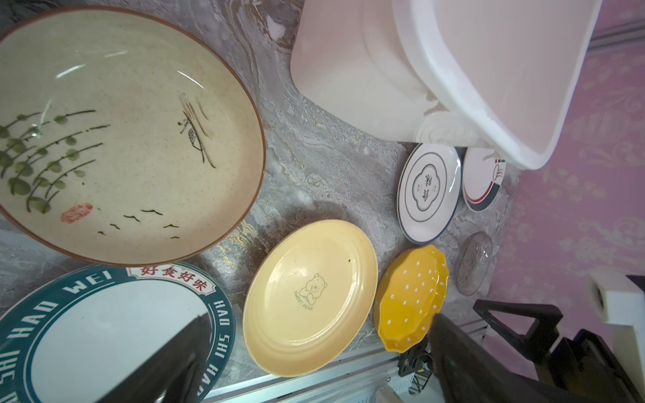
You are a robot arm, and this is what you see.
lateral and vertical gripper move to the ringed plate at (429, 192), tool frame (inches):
right: 8.0, down: 3.5
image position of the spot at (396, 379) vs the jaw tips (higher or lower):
lower
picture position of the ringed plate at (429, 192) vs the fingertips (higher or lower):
higher
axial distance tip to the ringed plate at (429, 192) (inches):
12.2
